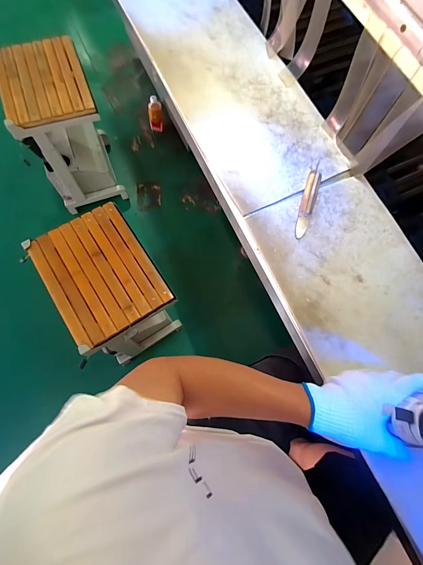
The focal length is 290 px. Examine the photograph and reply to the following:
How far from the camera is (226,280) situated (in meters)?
1.303

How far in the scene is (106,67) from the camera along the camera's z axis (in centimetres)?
187.5

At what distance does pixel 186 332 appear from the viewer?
1.264 m

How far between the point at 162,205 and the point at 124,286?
78.7cm

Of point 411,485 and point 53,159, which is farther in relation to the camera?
point 53,159

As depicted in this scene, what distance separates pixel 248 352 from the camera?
1262mm

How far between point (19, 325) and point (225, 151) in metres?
1.932

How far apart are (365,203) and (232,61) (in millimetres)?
500

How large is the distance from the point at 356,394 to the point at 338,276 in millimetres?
253

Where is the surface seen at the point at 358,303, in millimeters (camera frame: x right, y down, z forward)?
(286, 40, 566)

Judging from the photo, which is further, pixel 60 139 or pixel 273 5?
pixel 60 139

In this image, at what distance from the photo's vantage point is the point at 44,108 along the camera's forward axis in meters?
1.003

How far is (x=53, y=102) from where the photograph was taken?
1.011 m

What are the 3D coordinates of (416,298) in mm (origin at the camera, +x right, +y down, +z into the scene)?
(399, 31, 565)

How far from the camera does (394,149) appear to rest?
1.821 feet

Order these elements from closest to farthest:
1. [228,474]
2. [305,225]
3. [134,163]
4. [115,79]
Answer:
1. [228,474]
2. [305,225]
3. [134,163]
4. [115,79]

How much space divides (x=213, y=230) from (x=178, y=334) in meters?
0.511

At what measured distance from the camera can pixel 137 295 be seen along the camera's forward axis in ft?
2.677

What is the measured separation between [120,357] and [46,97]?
972 millimetres

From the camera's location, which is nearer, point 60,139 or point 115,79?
point 60,139

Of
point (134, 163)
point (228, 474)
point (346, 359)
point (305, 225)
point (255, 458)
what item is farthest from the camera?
point (134, 163)

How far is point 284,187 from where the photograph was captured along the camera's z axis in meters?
0.640

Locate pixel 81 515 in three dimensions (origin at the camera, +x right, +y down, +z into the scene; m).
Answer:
(-0.075, 0.135, 0.169)
